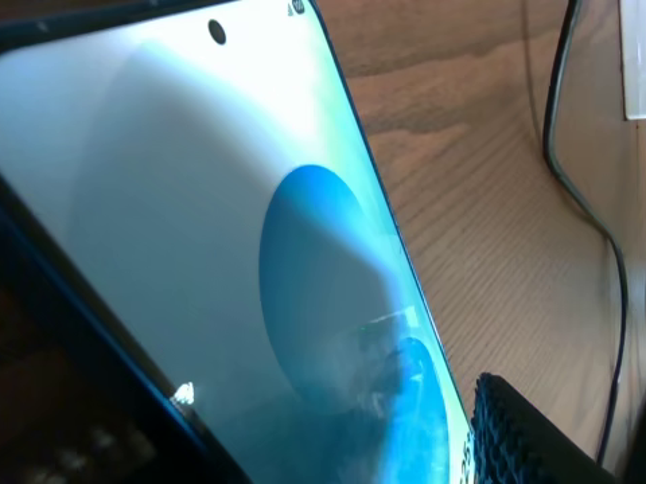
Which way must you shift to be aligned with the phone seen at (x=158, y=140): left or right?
Left
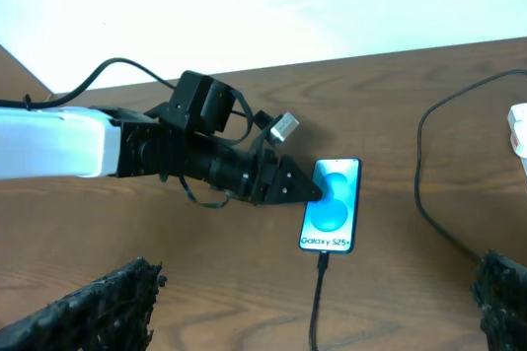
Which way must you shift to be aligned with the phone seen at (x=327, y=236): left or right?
Right
